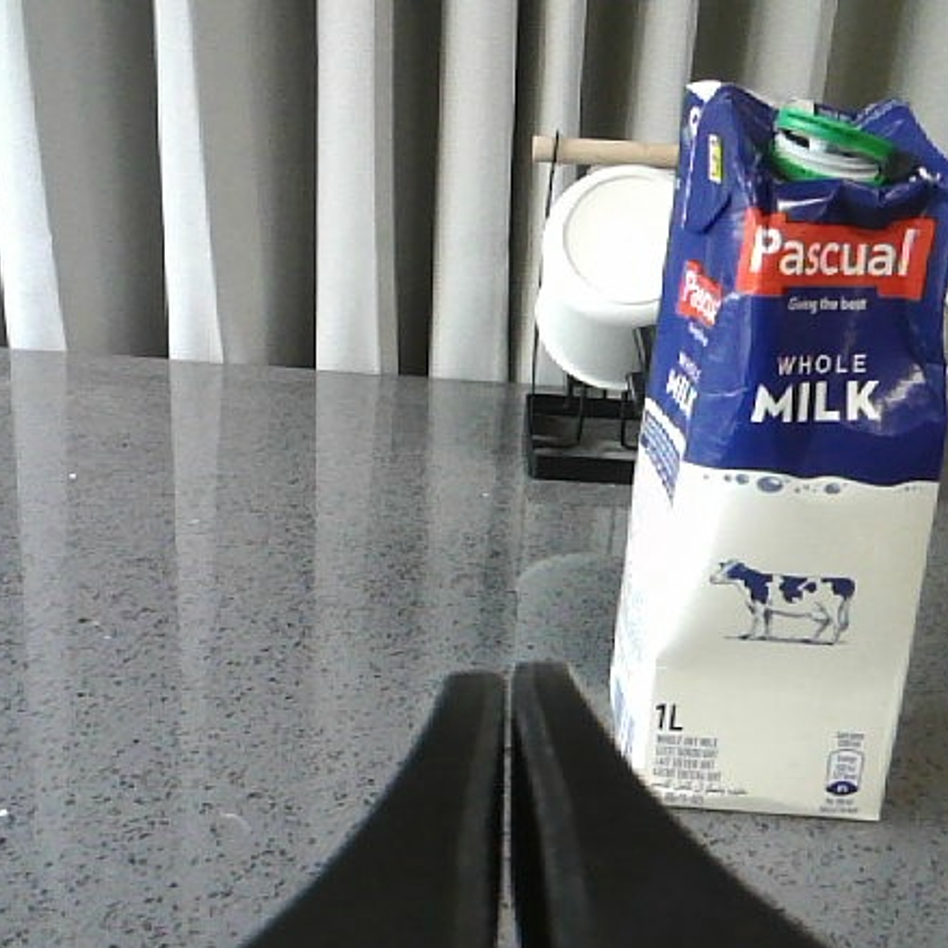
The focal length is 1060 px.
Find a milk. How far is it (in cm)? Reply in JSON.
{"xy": [791, 455], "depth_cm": 26.7}
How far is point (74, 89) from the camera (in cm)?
71.6
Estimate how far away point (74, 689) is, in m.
0.353
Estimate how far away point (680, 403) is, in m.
0.307
